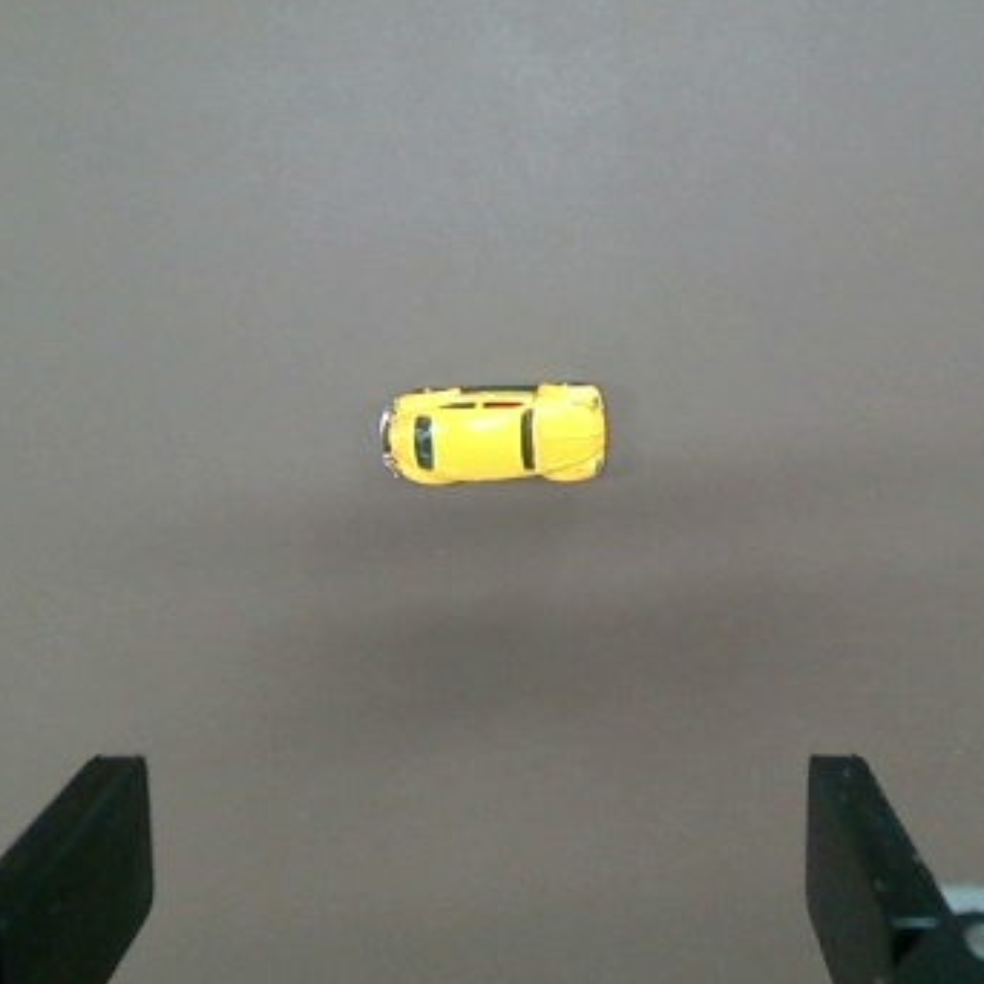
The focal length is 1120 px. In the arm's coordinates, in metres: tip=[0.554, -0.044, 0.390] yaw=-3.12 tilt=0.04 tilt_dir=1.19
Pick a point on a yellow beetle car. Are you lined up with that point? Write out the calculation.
Yellow beetle car: pixel (548, 427)
Where the gripper would land: (544, 380)
Error right in the image ~ 0.002 m
Error up in the image ~ -0.018 m
Image right, in the arm's axes = (cos(yaw), sin(yaw)) = (cos(-3.12), sin(-3.12)) = (-1.000, -0.022)
Image up, in the arm's axes = (-sin(yaw), cos(yaw)) = (0.022, -1.000)
Move = error right * image right + error up * image up = 0.002 * (-1.000, -0.022) + (-0.018) * (0.022, -1.000) = (-0.002, 0.018) m
New position = tip + move = (0.554, -0.044) + (-0.002, 0.018) = (0.552, -0.026) m
Distance to move = sqrt((-0.002)**2 + 0.018**2) = 0.018 m
Lined up (within 0.02 m)? 0.018 < 0.02, so yes
